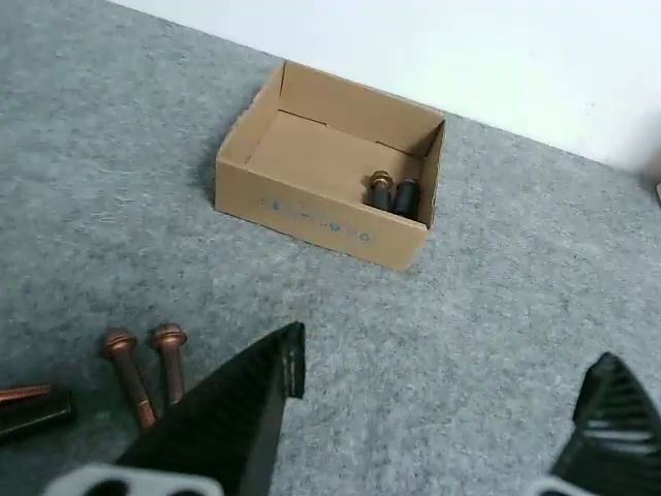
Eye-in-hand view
Q1. Give me the range from the camera to pixel [214, 250]. A rough figure will do.
A1. About 31 cm.

Q2. Work out how far pixel [252, 199] is from the camera's viewpoint. A rough figure will do.
A2. I'd estimate 31 cm.

Q3. Which is more close to camera, pixel [529, 439] or pixel [567, 143]?
A3. It looks like pixel [529, 439] is nearer.

Q4. What distance separates pixel [246, 256] from the camera? A rough figure will do.
A4. Approximately 31 cm.

Q5. what is distance of pixel [329, 258] to the camera
A rough figure will do.
A5. That's 33 cm.

Q6. What's the as-the-crow-flies distance from pixel [329, 258] to pixel [252, 199]? A rough figure will do.
A6. The distance is about 7 cm.

